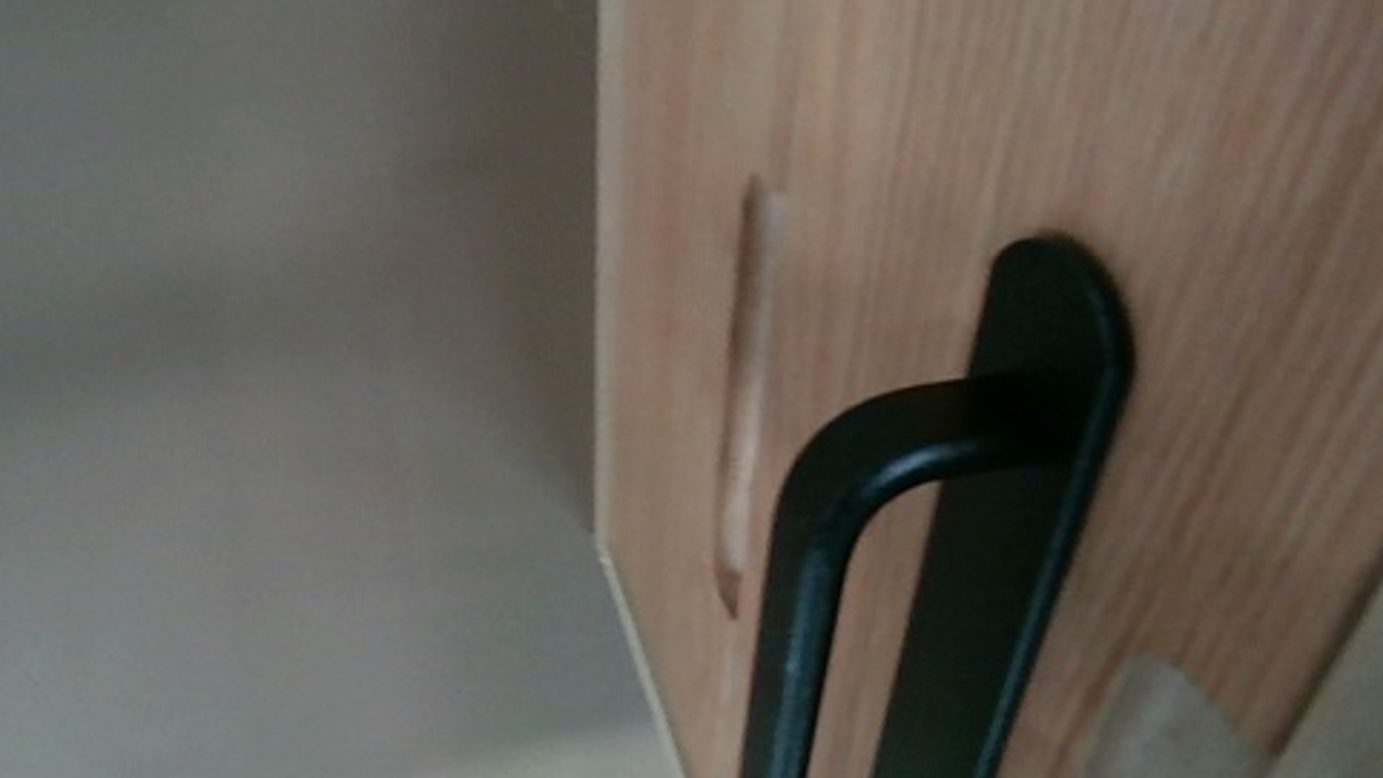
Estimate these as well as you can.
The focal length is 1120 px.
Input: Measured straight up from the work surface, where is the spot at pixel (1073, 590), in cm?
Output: Roughly 27.6 cm.
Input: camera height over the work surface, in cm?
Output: Roughly 37.0 cm.
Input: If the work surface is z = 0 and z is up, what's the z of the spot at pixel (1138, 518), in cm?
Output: Roughly 28.2 cm.
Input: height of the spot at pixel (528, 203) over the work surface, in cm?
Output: Roughly 0.0 cm.
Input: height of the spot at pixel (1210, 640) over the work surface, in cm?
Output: Roughly 29.9 cm.
